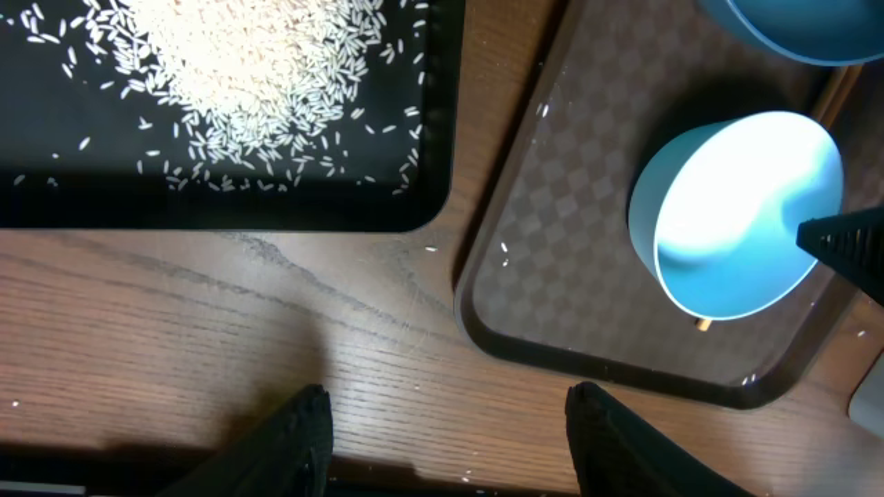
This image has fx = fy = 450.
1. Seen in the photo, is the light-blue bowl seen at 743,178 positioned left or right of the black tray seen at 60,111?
right
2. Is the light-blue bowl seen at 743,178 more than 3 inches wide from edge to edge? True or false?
True
